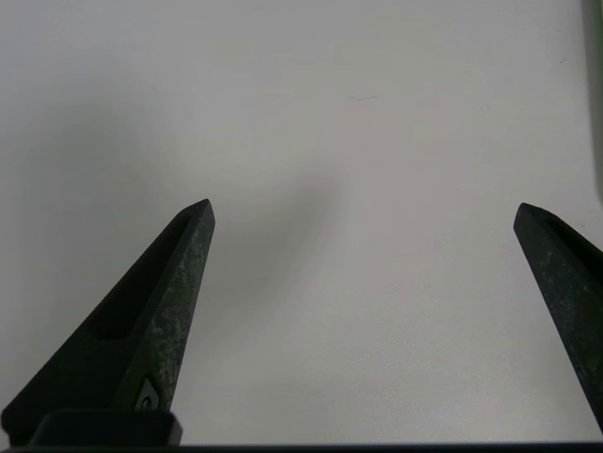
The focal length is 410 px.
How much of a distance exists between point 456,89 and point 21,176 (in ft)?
0.88

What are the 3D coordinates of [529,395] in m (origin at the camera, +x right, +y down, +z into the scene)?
(0.130, 0.096, 0.219)

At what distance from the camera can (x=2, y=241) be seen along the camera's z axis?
250 millimetres

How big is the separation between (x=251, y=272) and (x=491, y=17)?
0.22 meters

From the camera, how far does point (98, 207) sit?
249 mm

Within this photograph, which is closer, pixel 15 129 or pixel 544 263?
pixel 544 263

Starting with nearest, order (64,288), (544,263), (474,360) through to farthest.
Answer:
(544,263) < (474,360) < (64,288)

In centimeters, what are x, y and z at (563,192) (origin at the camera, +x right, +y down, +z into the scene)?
(15.8, -2.1, 23.2)

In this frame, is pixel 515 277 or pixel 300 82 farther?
pixel 300 82

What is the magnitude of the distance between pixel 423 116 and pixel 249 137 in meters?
0.11

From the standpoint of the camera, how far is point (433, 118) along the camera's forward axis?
243mm

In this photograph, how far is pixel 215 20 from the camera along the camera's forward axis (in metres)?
0.26

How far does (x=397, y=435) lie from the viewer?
0.726ft

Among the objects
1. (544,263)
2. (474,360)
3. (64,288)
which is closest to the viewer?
(544,263)

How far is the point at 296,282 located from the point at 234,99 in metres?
0.12

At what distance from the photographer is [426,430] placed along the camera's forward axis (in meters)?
0.22

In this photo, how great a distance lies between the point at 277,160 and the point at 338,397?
0.14 meters

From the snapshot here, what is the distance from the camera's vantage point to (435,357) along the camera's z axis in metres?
0.23

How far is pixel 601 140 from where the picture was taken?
23.4 cm

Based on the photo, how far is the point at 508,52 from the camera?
245mm

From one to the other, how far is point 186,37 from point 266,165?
9.7cm

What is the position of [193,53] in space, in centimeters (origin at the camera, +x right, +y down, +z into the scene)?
(-6.7, -10.8, 25.8)

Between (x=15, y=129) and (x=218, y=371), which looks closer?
(x=218, y=371)
